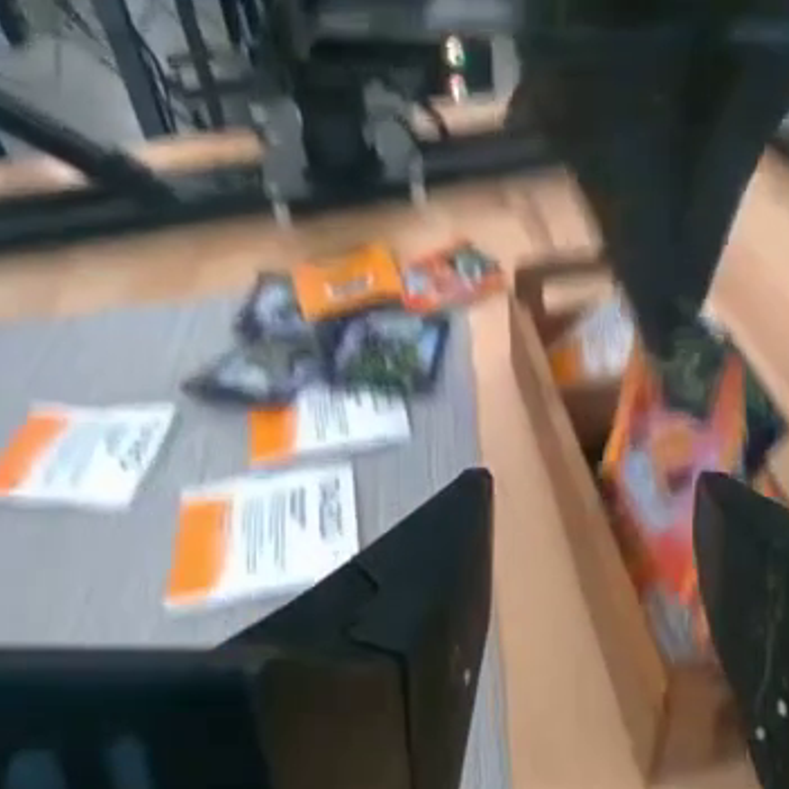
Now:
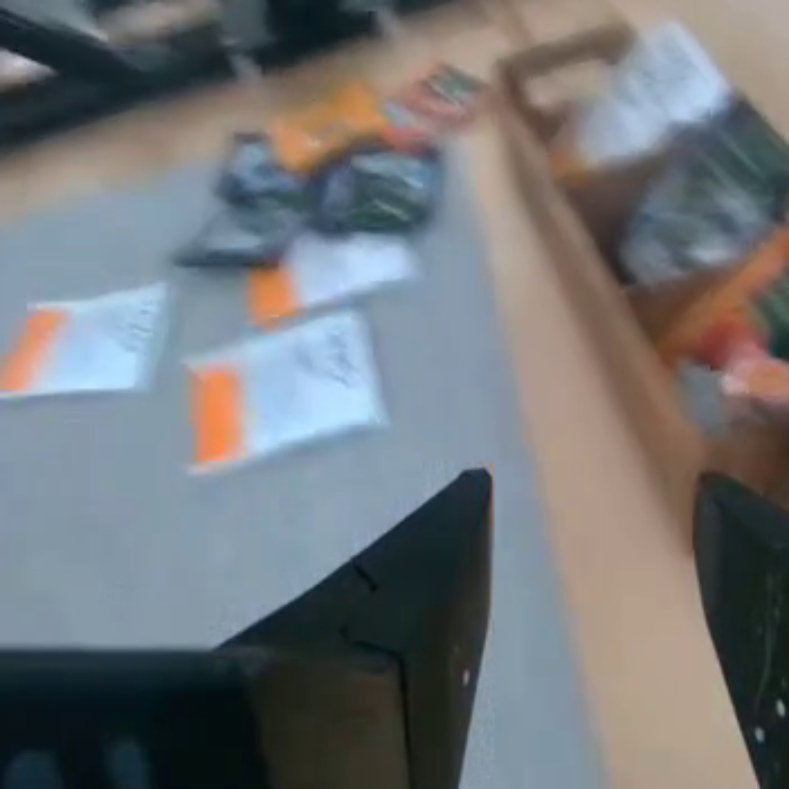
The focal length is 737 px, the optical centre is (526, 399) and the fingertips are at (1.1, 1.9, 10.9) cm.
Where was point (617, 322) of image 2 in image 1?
[597, 538]
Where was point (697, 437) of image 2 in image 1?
[663, 669]
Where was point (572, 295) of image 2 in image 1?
[555, 495]
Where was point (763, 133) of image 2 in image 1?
[749, 382]
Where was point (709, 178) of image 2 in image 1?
[696, 414]
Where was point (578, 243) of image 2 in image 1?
[568, 445]
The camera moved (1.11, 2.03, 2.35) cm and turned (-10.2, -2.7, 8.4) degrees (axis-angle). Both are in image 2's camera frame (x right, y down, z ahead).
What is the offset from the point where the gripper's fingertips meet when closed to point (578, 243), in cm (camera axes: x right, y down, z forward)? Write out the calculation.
Match in image 1: (568, 445)
Lens distortion: small
With the camera's turn undone = (568, 445) rotated by (10.2, 2.7, -8.4) degrees = (600, 304)
Disparity in y = 304 - 243 = 61 px
Pixels from centre = 304 - 399 = -95 px
Depth = (focal length * move down - pixels from centre * move ahead) / disparity = (737 * 2.03 - (-95) * 2.35) / 61 = (1496.11 - (-223.25)) / 61 = 1719.36 / 61 = 28.2 cm
Right of the camera = (x - centre x) * depth / focal length = (578 - 526) * 28.2 / 737 = 2.0 cm
Down from the camera = (y - centre y) * depth / focal length = (243 - 399) * 28.2 / 737 = -6.0 cm
Offset = (right, down, depth) - fingertips = (2.0, -6.0, 28.2) - (1.1, 1.9, 10.9) = (0.9, -7.9, 17.3) cm
Between the fingers? no
